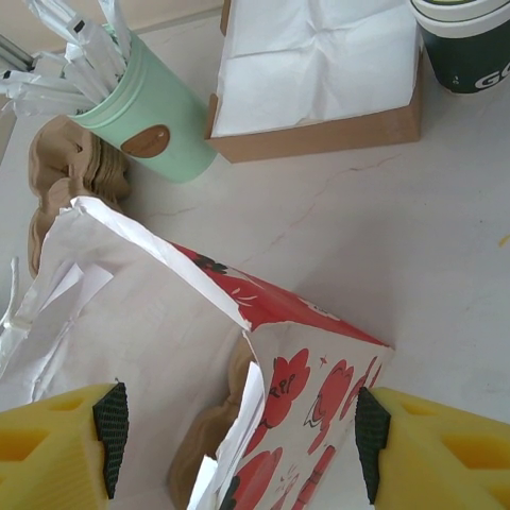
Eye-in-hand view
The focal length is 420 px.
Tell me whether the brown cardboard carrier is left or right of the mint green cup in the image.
right

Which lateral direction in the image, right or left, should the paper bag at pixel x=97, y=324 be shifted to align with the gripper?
right

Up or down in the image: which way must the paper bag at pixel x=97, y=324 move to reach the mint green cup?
up

